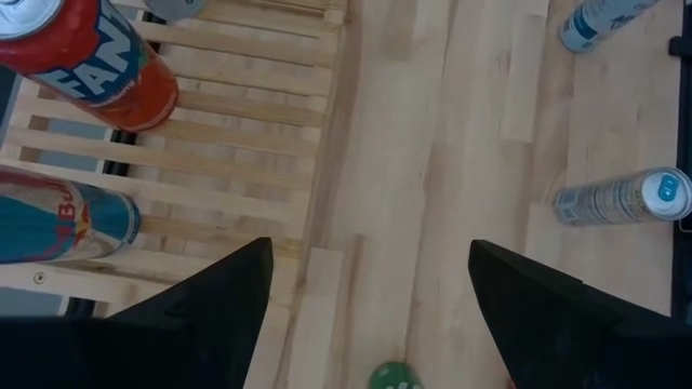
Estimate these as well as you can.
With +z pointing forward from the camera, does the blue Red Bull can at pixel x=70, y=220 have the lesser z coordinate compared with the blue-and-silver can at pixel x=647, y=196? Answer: Yes
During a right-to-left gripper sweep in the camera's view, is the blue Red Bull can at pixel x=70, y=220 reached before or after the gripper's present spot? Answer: After
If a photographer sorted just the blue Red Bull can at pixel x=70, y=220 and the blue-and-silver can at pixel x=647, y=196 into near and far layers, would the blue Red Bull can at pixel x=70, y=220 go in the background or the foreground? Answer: The foreground
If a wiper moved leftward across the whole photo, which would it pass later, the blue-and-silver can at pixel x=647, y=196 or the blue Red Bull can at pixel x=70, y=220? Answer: The blue Red Bull can
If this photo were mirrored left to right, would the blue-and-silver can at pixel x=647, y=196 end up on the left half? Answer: Yes
